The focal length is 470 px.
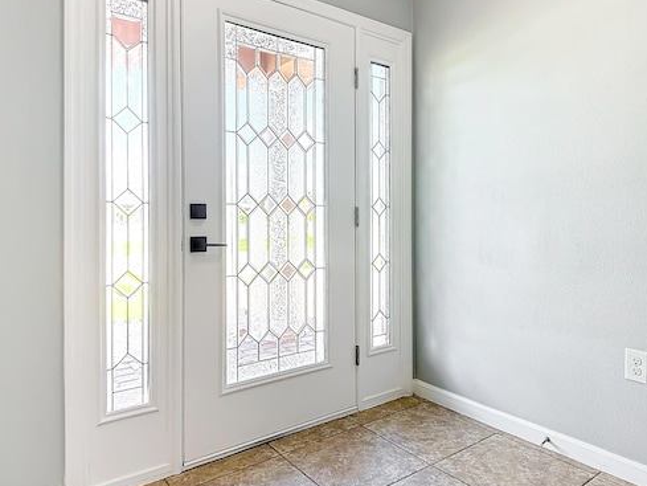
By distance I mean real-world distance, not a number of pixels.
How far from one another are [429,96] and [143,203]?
1646 millimetres

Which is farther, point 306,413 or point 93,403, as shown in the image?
point 306,413

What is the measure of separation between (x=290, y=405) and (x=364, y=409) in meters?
0.48

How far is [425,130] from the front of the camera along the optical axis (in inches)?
103

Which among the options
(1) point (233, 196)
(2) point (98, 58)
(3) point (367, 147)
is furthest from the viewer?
(3) point (367, 147)

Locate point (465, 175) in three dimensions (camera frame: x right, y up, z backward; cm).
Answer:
(74, 36, -241)

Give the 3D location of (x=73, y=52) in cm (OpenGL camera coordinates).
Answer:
(-88, 67, -164)

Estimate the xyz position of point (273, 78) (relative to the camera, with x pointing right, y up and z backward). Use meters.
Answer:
(-0.23, 0.76, -2.12)

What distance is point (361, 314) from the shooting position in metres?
2.51

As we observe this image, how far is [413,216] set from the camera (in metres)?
2.72

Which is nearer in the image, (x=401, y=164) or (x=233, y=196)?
(x=233, y=196)

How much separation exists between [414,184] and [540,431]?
54.9 inches

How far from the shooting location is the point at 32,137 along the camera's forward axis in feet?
5.25

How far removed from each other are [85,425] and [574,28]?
249cm

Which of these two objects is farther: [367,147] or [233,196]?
[367,147]

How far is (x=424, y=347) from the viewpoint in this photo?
272cm

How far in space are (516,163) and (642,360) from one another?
3.16ft

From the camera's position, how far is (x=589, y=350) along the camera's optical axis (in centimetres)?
195

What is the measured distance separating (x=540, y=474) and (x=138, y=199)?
192 centimetres

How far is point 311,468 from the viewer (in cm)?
197

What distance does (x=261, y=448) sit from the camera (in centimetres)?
214

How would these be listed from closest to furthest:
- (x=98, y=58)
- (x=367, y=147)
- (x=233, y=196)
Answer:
(x=98, y=58) < (x=233, y=196) < (x=367, y=147)

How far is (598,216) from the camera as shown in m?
1.88
